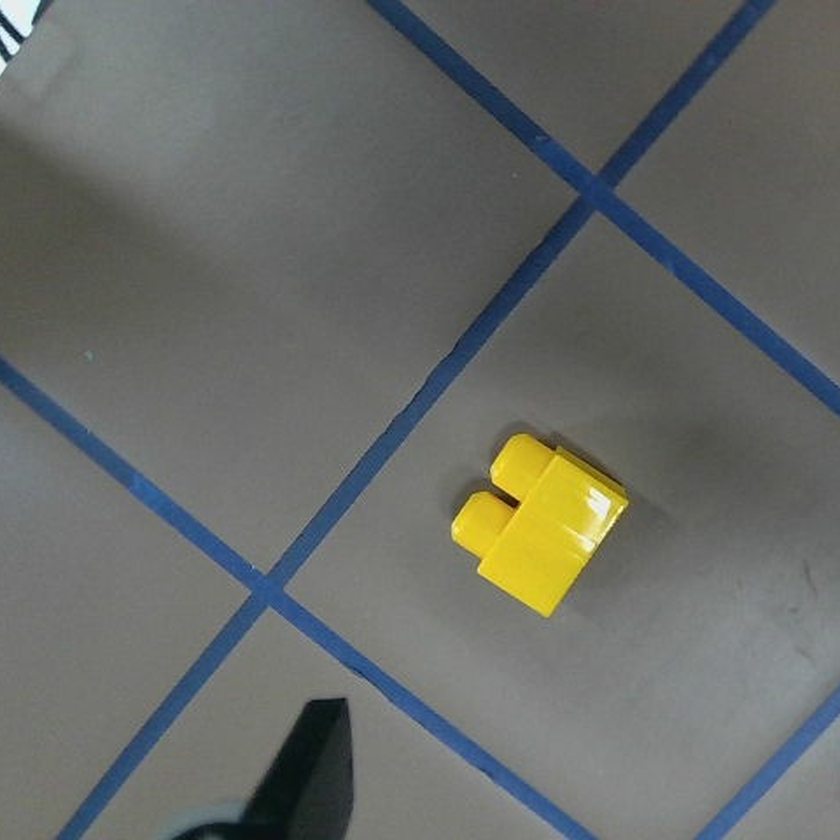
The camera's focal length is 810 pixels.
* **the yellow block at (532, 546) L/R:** left
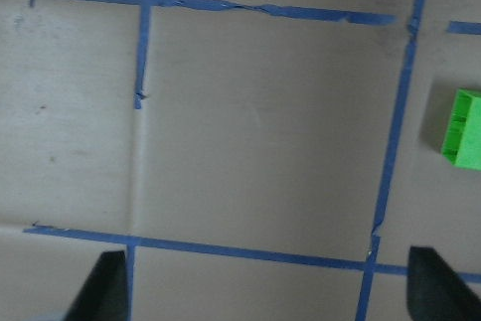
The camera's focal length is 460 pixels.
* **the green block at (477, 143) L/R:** right
